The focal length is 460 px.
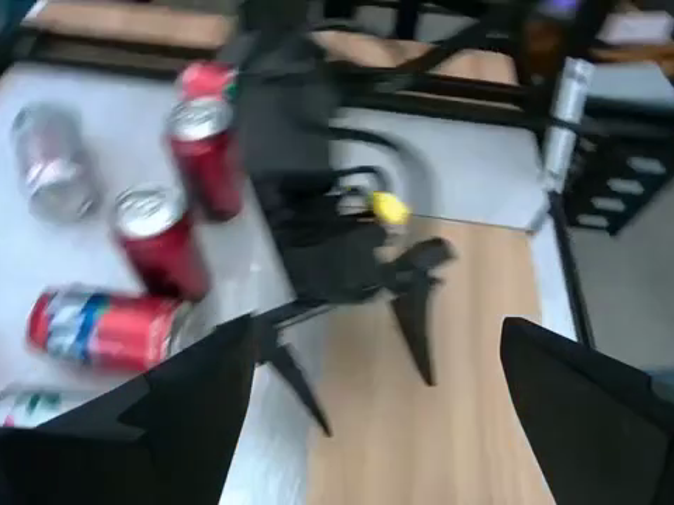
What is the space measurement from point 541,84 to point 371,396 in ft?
1.525

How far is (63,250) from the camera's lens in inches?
18.13

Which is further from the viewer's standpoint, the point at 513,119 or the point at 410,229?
the point at 513,119

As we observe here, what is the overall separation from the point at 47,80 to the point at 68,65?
0.115 feet

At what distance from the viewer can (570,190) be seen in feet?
2.293

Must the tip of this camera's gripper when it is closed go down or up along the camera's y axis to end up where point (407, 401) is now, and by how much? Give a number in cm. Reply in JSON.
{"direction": "down", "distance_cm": 9.9}

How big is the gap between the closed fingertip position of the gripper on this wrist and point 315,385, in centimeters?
30.7

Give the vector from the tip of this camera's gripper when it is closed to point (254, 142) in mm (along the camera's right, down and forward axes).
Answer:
(-56, -84, 152)

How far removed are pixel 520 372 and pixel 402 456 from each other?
27.5 cm

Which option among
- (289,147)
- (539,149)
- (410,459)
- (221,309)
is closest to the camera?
(289,147)

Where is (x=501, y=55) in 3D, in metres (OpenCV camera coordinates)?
(0.258, -0.309, 0.712)

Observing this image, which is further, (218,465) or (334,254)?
(334,254)

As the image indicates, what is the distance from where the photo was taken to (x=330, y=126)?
0.270m

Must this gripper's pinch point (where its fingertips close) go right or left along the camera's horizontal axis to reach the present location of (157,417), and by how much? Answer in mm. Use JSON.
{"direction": "left", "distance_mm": 33}

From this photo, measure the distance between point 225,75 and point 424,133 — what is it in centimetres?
26.0

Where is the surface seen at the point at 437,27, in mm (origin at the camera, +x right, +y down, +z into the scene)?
(164, -369, 745)

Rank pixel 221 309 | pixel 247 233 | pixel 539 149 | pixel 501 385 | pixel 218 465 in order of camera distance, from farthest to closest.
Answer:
pixel 539 149 > pixel 247 233 > pixel 221 309 > pixel 501 385 > pixel 218 465

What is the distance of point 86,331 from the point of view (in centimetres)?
35.1

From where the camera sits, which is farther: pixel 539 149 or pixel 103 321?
pixel 539 149

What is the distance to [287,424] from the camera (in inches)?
15.25

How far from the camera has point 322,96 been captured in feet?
0.896

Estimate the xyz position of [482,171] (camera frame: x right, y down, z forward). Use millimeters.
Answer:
(181, -101, 569)

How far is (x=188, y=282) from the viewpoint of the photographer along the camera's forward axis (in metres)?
0.394

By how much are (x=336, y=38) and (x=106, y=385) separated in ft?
1.850

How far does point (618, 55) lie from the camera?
3.217 ft

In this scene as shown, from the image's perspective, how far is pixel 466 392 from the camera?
14.50 inches

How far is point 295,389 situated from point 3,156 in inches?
18.27
